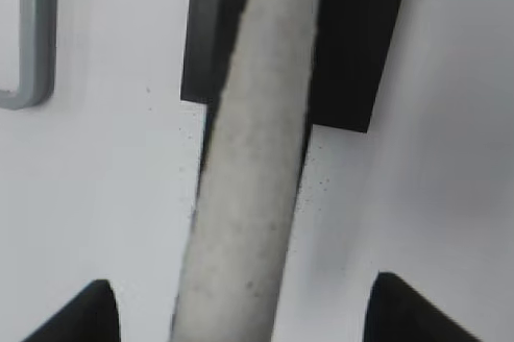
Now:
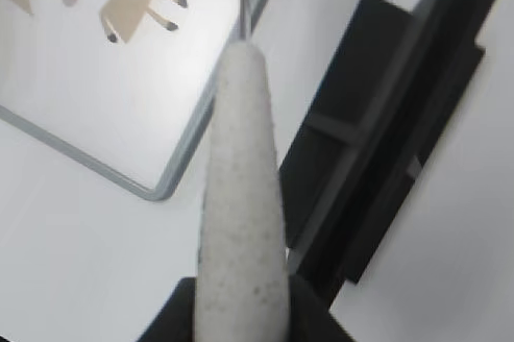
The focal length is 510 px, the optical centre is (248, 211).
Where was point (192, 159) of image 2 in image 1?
[55, 21]
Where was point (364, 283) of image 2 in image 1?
[377, 132]
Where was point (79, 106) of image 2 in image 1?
out of view
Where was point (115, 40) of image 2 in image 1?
out of view
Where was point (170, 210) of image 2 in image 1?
[59, 113]
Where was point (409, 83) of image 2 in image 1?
out of view
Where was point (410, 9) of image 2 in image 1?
out of view
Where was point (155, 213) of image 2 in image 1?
[41, 124]
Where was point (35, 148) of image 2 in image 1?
out of view
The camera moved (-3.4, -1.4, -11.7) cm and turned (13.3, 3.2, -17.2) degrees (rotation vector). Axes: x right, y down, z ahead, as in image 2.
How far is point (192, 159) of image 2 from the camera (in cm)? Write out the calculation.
In image 1: (55, 21)
Lens distortion: small
With the camera's turn undone = (55, 21) rotated by (-13.3, -3.2, 17.2) degrees = (82, 94)
Disparity in x = 82 − 192 = -110 px
Pixels from centre = 82 − 248 = -166 px
Depth = (focal length × move right − pixels from centre × move ahead) / disparity = (510 × (-3.4) − (-166) × (-11.7)) / (-110) = (-1734 − 1942.2) / (-110) = -3676.2 / (-110) = 33.4 cm
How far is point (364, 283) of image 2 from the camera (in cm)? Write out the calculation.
In image 1: (377, 132)
Lens distortion: small
With the camera's turn undone = (377, 132) rotated by (-13.3, -3.2, 17.2) degrees = (347, 287)
Disparity in x = 347 − 364 = -17 px
Pixels from centre = 347 − 248 = 99 px
Depth = (focal length × move right − pixels from centre × move ahead) / disparity = (510 × (-3.4) − 99 × (-11.7)) / (-17) = (-1734 − (-1158.3)) / (-17) = -575.7 / (-17) = 33.9 cm
